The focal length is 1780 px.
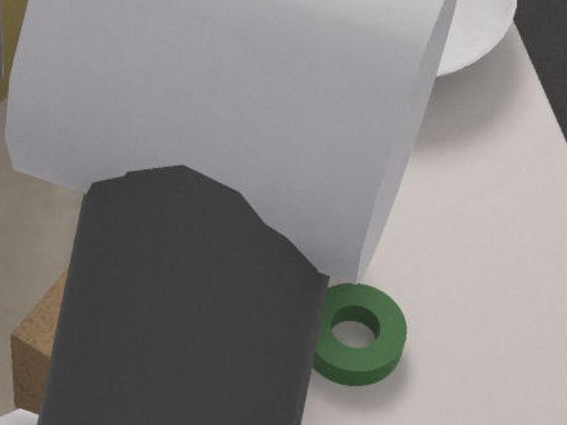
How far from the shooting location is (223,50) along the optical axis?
49.8 cm

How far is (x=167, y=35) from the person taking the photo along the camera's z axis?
0.50 m

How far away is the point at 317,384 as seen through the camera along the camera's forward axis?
1139 mm

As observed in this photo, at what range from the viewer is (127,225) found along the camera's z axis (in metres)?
0.52

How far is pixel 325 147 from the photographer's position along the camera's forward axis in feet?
1.63

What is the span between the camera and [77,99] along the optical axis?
0.51 m

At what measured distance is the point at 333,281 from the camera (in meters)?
1.19
